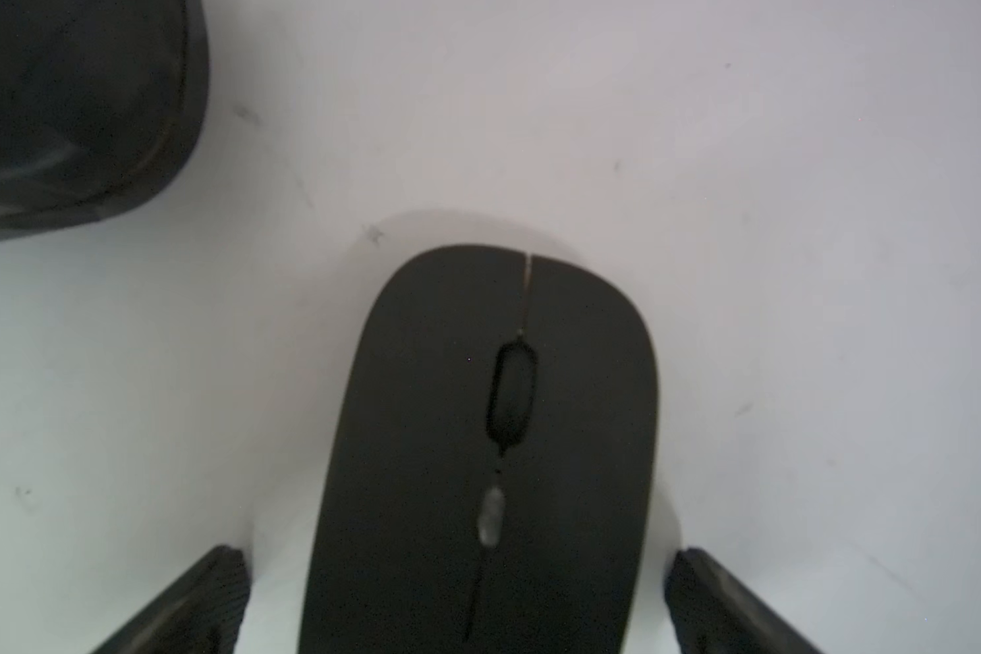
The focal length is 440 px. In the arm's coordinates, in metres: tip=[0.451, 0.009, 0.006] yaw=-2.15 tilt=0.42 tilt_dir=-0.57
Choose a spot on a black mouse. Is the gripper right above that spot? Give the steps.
Black mouse: pixel (480, 531)
Spot straight below the gripper: (451, 572)
Offset right in the image ≈ 0.005 m
Offset up in the image ≈ 0.016 m
Image right, in the arm's axes = (cos(yaw), sin(yaw)) = (cos(-2.15), sin(-2.15)) = (-0.547, -0.837)
Image up, in the arm's axes = (-sin(yaw), cos(yaw)) = (0.837, -0.547)
Move = offset right × image right + offset up × image up = 0.005 × (-0.547, -0.837) + 0.016 × (0.837, -0.547) = (0.011, -0.013) m
Target = tip + move = (0.451, 0.009) + (0.011, -0.013) = (0.462, -0.004) m
Distance to move = √(0.011² + (-0.013)²) = 0.017 m
Lined up (within 0.02 m)? 0.017 < 0.02, so yes
